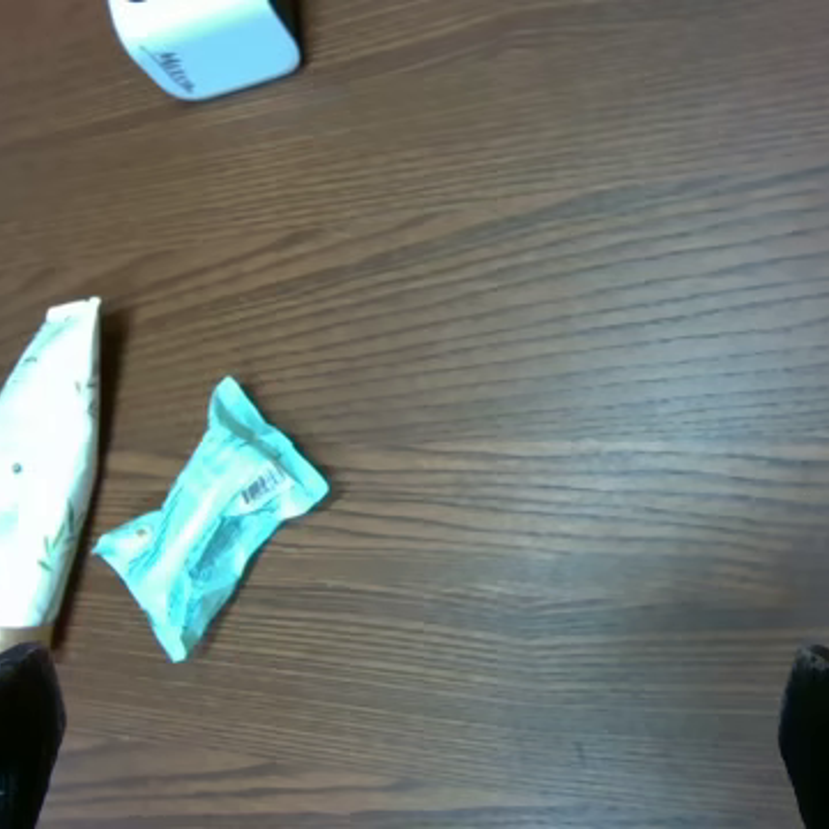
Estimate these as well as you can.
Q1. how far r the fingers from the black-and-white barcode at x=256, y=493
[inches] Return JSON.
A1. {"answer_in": 11.5}

